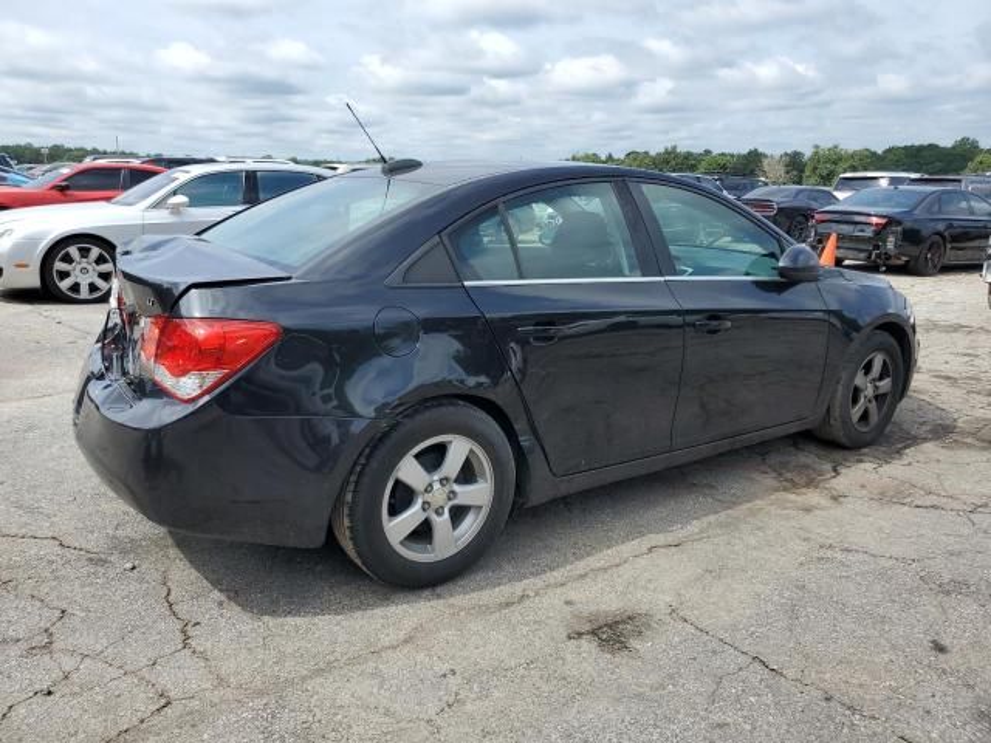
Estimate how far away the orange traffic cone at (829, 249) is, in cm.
1000.8
